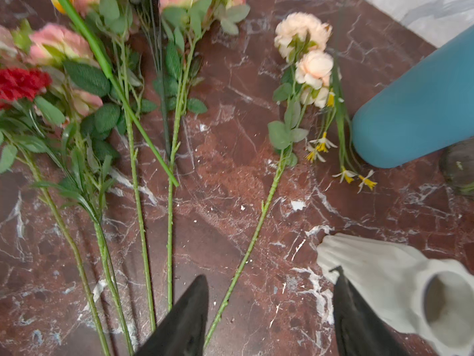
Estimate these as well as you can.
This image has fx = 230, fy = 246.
(1) To stop the blue vase at pixel (459, 93) from being pushed sideways into the pink flowers at pixel (302, 47), which side of the blue vase at pixel (459, 93) should a stopper go on, right or left, as the camera sees it?
Solution: left
(2) Viewing this photo on a small screen that starts at the top and scrolls down, which of the white ribbed vase at pixel (407, 288) or the blue vase at pixel (459, 93) comes into view first?
Solution: the blue vase
(3) Turning the photo upside down by spinning it 180 degrees, on which side would the blue vase at pixel (459, 93) appear, right or left?
Solution: left
(4) Which direction, right or left, is a sideways-moving arm going if it passes over the white ribbed vase at pixel (407, 288) before the pink flowers at pixel (302, 47)?
Solution: left
(5) Suppose we store range-from-camera for the pink flowers at pixel (302, 47) and the white ribbed vase at pixel (407, 288). Which gets the maximum of the two ranges, the pink flowers at pixel (302, 47) or the white ribbed vase at pixel (407, 288)?
Solution: the pink flowers
(6) If the gripper swept sideways toward the white ribbed vase at pixel (407, 288), which of its sides, right or left, would the gripper reach first, as seen from the camera?
Solution: left
